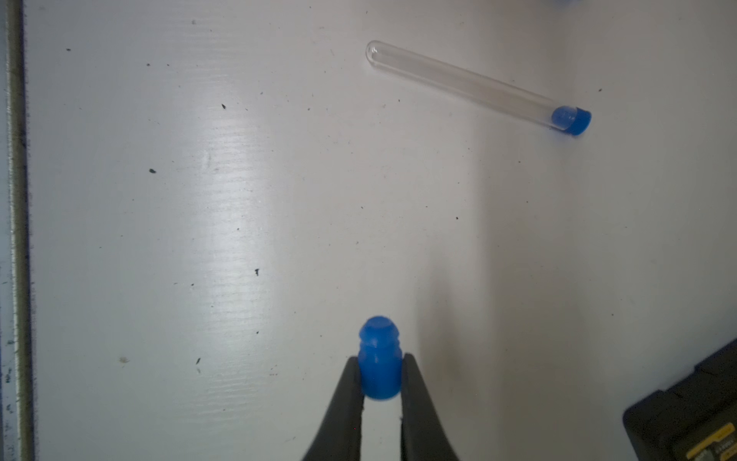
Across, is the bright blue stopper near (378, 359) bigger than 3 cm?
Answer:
No
